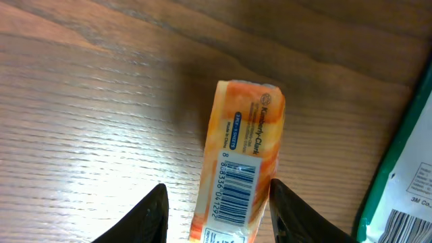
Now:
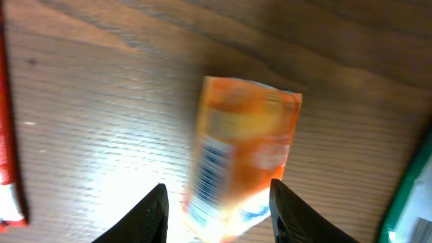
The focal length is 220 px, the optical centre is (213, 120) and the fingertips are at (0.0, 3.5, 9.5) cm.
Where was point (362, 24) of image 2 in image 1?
[336, 19]
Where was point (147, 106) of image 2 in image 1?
[114, 108]
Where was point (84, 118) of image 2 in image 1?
[43, 122]
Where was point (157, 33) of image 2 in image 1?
[122, 28]
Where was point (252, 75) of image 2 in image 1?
[225, 72]
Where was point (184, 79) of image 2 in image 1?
[154, 78]
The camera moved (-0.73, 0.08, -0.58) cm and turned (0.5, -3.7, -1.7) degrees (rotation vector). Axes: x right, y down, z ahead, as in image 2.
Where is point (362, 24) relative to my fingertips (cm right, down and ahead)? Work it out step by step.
Same point in image 1: (336, 19)
Lens distortion: small
With the camera's turn undone = (336, 19) rotated by (-0.5, 3.7, 1.7) degrees = (358, 21)
Parallax in x = 358 − 362 = -4 px, too small to triangulate
Estimated depth ≈ 13.2 cm
Right of the camera ≈ 9.1 cm
Down from the camera ≈ -5.8 cm
From the fingertips = (right, down, depth) − fingertips = (9.1, -5.8, 13.2) − (0.0, 3.5, 9.5) = (9.1, -9.3, 3.7) cm
Between the fingers? no
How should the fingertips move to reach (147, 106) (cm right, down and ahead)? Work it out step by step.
Same point in image 1: (114, 108)
Lens distortion: small
With the camera's turn undone = (114, 108) rotated by (-0.5, 3.7, 1.7) degrees = (131, 108)
Parallax in x = 131 − 147 = -16 px
Pixels from centre = 131 − 213 = -82 px
Depth = (focal length × move right − pixels from centre × move ahead) ÷ parallax = (220 × (-0.73) − (-82) × (-0.58)) ÷ (-16) = (-160.6 − 47.56) ÷ (-16) = -208.16 ÷ (-16) = 13.0 cm
Right of the camera = (x − centre x) × depth ÷ focal length = (147 − 213) × 13.0 ÷ 220 = -3.9 cm
Down from the camera = (y − centre y) × depth ÷ focal length = (106 − 120) × 13.0 ÷ 220 = -0.8 cm
From the fingertips = (right, down, depth) − fingertips = (-3.9, -0.8, 13.0) − (0.0, 3.5, 9.5) = (-3.9, -4.3, 3.5) cm
Between the fingers? no
